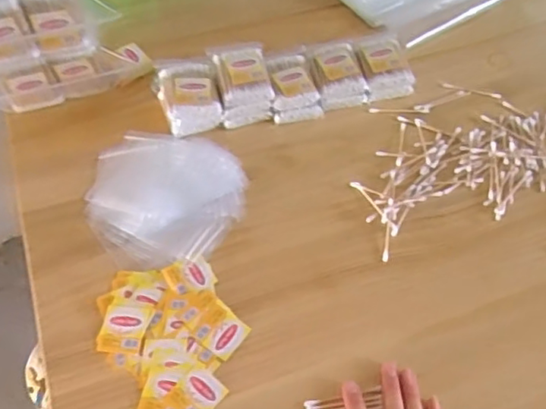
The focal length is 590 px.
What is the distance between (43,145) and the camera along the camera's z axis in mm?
678

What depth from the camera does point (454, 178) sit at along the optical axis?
0.645 m

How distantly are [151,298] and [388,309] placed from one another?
0.227 metres

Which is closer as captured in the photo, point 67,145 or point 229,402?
point 229,402

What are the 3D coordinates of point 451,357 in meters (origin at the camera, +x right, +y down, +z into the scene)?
(0.164, 0.141, 0.534)

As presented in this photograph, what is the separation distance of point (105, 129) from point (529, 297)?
499 millimetres

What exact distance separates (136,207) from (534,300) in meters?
0.413

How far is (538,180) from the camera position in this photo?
0.640 meters

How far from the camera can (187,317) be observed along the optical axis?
21.98 inches

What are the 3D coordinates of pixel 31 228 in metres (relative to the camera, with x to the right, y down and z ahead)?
(-0.246, 0.024, 0.617)

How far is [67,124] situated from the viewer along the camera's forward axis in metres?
0.693

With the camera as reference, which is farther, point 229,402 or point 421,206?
point 421,206

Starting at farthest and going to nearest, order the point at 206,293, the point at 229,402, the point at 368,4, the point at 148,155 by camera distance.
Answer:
the point at 368,4
the point at 148,155
the point at 206,293
the point at 229,402

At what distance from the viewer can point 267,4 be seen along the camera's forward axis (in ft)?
2.766

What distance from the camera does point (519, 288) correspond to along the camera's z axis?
0.574m

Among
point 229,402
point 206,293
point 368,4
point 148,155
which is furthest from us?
point 368,4

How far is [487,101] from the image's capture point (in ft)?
2.331

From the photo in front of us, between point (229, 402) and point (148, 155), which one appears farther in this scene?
point (148, 155)

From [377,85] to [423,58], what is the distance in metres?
0.097

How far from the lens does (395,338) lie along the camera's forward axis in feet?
1.773

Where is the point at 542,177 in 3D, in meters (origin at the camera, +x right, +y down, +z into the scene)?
(0.300, -0.030, 0.641)

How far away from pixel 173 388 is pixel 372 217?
26.0 centimetres

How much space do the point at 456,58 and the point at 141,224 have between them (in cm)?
44.7
